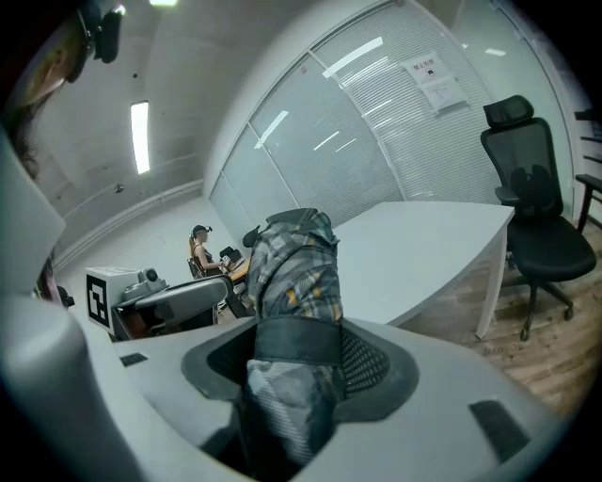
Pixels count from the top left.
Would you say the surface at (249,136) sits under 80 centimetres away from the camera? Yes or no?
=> No.
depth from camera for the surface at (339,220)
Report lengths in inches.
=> The depth is 58.7 inches.
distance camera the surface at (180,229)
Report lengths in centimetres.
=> That's 233.8 centimetres.
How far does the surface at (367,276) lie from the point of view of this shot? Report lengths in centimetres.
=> Maybe 41.5 centimetres.
